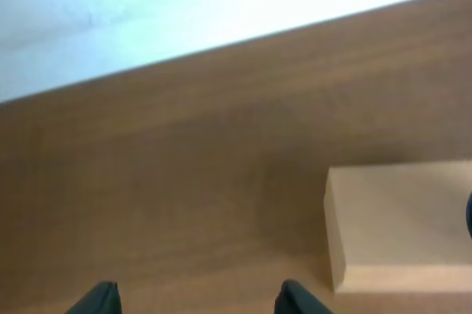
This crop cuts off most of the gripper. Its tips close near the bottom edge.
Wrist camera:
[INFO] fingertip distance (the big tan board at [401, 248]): 14.6 in
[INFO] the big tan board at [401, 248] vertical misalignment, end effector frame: down 7.2 in
